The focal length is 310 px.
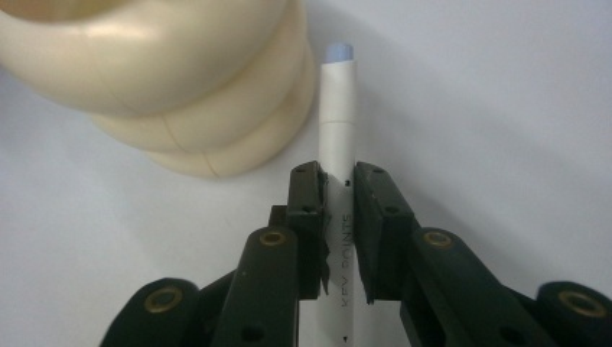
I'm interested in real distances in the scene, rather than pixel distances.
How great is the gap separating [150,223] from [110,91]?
0.10m

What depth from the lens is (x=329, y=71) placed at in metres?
0.09

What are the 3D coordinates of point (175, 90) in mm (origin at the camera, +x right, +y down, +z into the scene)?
(-38, -24, 91)

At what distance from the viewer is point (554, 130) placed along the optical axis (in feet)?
0.49

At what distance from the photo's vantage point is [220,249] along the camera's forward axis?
0.15m

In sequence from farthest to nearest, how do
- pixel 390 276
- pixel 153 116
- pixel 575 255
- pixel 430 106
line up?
pixel 430 106 > pixel 575 255 > pixel 153 116 > pixel 390 276

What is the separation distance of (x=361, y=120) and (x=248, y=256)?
0.12 meters

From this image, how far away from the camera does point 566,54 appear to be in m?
0.16

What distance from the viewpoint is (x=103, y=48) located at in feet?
0.26

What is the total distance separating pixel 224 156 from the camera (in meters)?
0.14

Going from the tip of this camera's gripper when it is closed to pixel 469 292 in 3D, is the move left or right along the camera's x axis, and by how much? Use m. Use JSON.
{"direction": "right", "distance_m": 0.019}

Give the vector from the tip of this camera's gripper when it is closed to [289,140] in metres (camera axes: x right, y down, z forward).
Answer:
(-0.017, -0.022, 0.043)

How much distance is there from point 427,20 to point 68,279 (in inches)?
9.52

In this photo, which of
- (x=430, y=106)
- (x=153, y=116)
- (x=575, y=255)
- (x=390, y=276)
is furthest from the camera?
(x=430, y=106)

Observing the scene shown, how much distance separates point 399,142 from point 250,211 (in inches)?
3.28

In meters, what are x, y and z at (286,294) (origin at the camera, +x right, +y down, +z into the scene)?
(-0.003, 0.020, 0.052)

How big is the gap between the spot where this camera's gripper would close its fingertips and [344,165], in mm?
27

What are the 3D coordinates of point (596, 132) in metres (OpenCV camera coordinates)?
(0.138, -0.019, 0.147)

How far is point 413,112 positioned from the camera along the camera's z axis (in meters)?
0.16

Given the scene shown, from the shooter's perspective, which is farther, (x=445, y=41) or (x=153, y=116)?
(x=445, y=41)

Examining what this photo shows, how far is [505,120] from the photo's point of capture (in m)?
0.15

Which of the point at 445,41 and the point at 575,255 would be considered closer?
the point at 575,255

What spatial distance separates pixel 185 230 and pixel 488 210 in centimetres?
14.7

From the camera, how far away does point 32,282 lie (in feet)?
0.54

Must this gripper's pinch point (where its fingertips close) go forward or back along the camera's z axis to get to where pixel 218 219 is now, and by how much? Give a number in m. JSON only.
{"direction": "forward", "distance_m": 0.048}

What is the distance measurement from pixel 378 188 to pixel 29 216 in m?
0.20

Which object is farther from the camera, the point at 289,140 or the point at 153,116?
the point at 289,140
